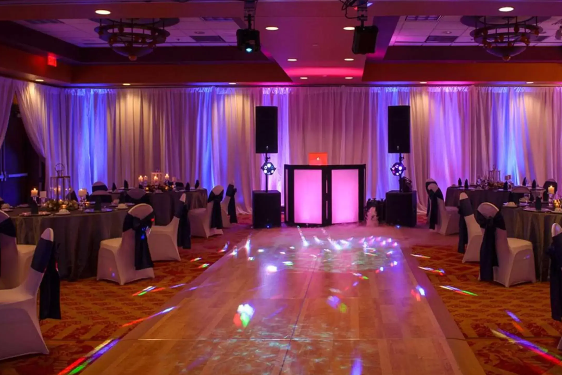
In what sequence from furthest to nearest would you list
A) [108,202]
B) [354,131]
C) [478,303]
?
[354,131] → [108,202] → [478,303]

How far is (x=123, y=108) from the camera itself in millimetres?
13771

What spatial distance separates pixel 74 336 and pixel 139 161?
9.16 m

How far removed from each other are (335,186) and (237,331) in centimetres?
668

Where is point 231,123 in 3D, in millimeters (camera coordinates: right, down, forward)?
(-1123, -1467, 13719)

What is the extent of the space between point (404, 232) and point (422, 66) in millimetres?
3870

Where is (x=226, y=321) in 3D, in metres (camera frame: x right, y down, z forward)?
(-0.48, 1.18, 5.30)

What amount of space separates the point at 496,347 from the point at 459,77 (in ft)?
29.0

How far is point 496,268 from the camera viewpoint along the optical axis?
6.52 m

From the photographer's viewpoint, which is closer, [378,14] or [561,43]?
[378,14]

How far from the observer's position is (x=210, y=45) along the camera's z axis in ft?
40.2

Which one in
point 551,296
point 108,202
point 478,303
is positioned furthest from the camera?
point 108,202

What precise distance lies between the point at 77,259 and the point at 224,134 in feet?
23.3

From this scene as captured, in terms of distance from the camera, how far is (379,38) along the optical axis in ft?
30.8

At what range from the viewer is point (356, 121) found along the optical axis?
44.4ft

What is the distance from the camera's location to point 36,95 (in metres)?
12.3

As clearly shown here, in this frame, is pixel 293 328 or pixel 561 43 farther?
pixel 561 43

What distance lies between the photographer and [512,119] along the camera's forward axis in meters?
13.1

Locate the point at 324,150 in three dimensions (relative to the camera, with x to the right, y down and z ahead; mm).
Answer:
(1003, -844, 13673)

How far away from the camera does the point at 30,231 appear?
684cm

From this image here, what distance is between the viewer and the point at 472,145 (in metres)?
13.2

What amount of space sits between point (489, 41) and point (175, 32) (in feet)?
17.4

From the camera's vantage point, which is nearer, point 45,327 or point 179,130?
point 45,327
